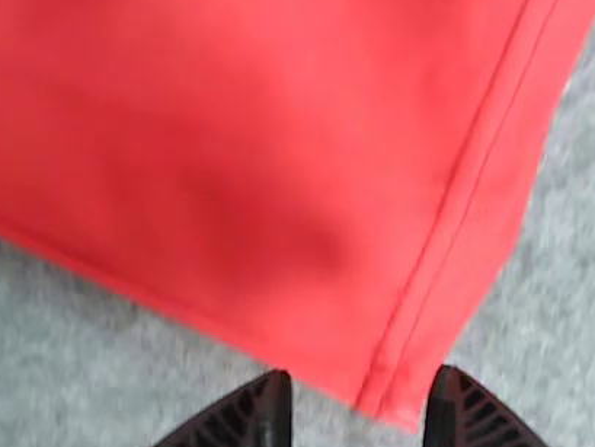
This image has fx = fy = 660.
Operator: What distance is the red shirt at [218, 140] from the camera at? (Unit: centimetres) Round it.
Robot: 17 cm
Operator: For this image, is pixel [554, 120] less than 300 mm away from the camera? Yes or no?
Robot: Yes
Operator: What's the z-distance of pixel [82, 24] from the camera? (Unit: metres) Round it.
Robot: 0.18 m
